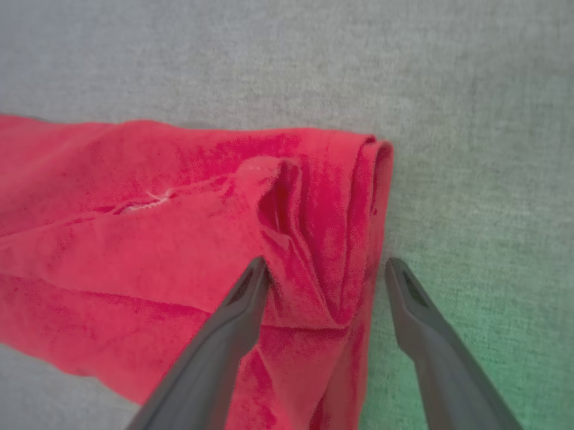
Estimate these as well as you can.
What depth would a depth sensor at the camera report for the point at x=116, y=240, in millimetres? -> 138 mm
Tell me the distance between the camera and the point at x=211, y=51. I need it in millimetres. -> 141 mm
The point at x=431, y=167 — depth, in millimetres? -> 100 mm
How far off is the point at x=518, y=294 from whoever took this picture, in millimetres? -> 87 mm
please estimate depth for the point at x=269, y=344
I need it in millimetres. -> 108 mm
